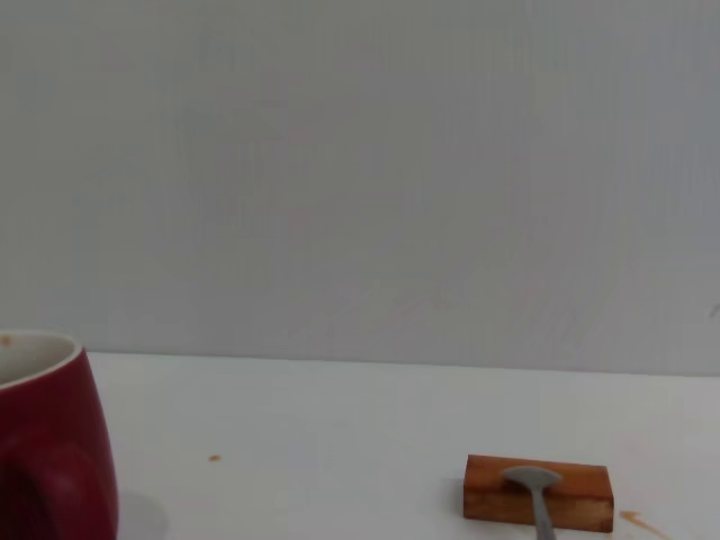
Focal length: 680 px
The distance between the lens and the cup located at column 52, row 446 is 21.1cm.
Between the orange block located at column 581, row 484 and the spot at pixel column 281, row 459, the greater distance from the camera belongs to the spot at pixel column 281, row 459.
The straight-line distance between the cup located at column 52, row 446 and the spot at pixel column 699, row 249 is 39.8cm.
The estimated depth of the spot at pixel column 352, row 101 from the camera is 45.5cm.
Going straight from the orange block located at column 581, row 484 to the spot at pixel column 530, row 393 covers 14.6cm.
Measured from the camera, the spot at pixel column 692, row 466 is 34.4cm away.
